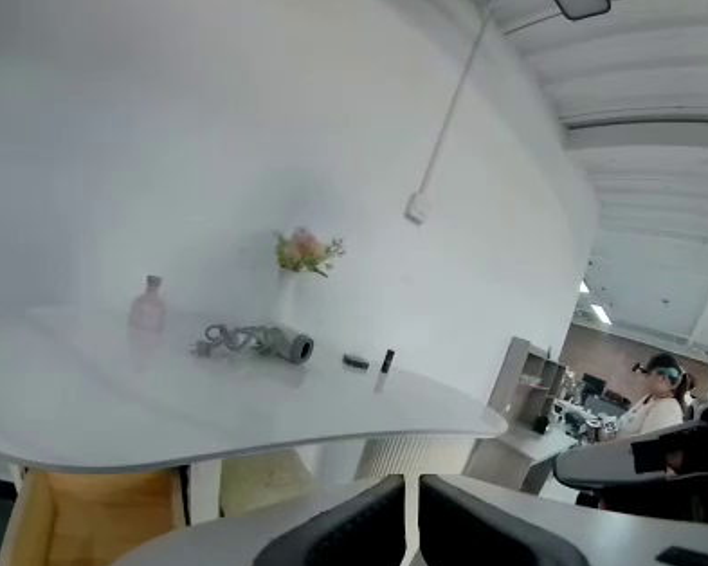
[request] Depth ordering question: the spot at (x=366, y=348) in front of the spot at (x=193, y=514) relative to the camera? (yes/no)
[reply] No.
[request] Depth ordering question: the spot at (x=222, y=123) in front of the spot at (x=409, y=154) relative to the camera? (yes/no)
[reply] Yes.
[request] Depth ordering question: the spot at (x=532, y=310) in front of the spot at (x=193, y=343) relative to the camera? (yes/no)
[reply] No.
